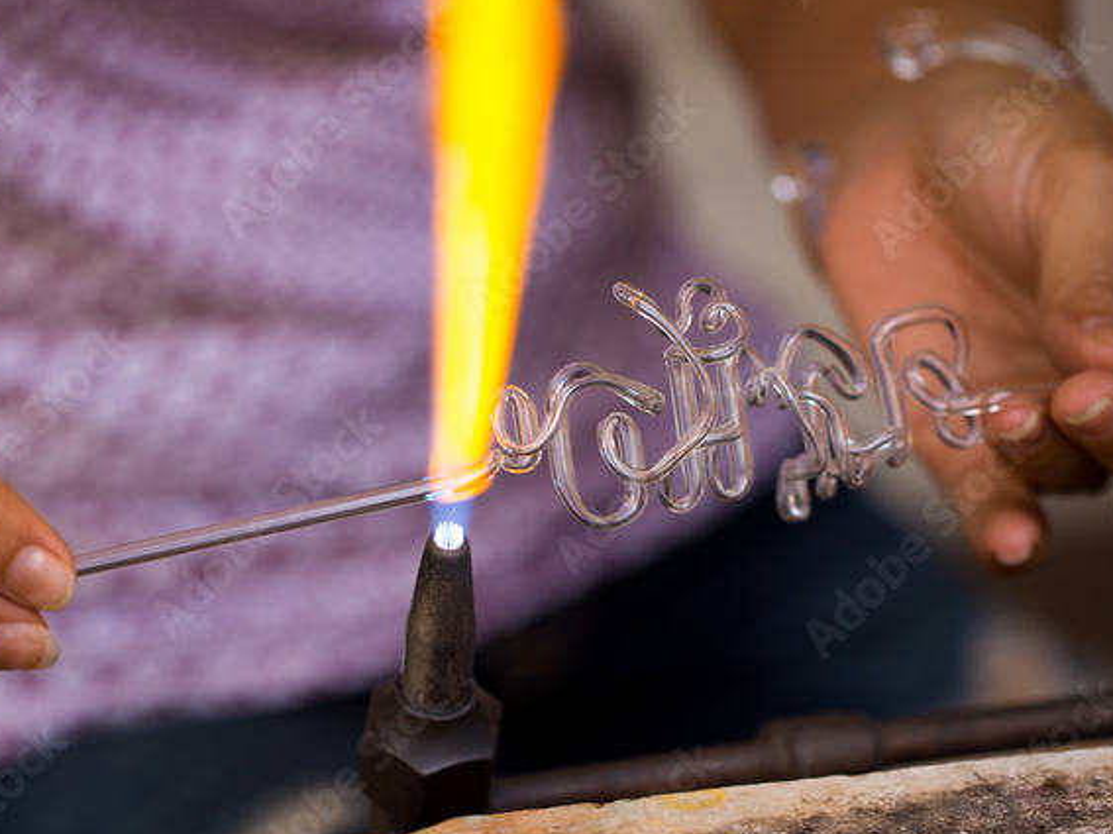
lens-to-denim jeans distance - 22 inches
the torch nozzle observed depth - 16 inches
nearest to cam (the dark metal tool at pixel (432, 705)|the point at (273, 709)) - The dark metal tool at pixel (432, 705)
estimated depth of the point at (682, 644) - 25 inches
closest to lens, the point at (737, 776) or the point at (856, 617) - The point at (737, 776)
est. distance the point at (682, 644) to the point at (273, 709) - 5 inches
